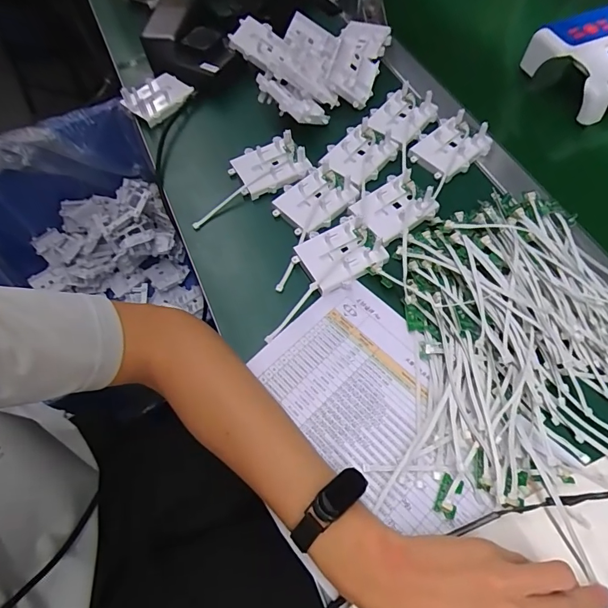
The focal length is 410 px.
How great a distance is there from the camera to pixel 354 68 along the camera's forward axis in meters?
0.515

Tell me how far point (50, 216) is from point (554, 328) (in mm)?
904

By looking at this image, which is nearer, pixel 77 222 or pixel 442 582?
pixel 442 582

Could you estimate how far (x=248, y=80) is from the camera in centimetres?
54.3

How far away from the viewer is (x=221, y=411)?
0.318 meters

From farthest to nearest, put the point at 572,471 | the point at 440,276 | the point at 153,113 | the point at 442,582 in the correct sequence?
the point at 153,113
the point at 440,276
the point at 572,471
the point at 442,582

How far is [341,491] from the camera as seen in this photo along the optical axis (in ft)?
0.970

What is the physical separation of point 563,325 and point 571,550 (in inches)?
7.04

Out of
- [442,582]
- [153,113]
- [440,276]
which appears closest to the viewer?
[442,582]

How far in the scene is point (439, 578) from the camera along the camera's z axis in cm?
25.9

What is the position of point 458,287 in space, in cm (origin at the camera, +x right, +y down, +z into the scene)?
(14.9, -1.6, 39.8)

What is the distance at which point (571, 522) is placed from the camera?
31.3 cm

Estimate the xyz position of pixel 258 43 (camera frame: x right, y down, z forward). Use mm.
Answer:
(-59, -339, 536)

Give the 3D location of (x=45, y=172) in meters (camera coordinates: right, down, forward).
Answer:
(-0.475, -0.242, 0.759)

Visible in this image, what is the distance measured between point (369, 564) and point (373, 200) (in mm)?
338

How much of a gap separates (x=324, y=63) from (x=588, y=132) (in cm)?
34.2

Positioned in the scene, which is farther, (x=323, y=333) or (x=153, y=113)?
(x=153, y=113)

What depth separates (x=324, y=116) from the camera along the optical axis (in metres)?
0.504

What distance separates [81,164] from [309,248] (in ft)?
1.973

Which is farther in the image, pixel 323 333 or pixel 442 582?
pixel 323 333

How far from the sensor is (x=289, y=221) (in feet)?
1.483

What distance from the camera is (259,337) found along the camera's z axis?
397 mm

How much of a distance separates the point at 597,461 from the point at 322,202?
0.344 meters
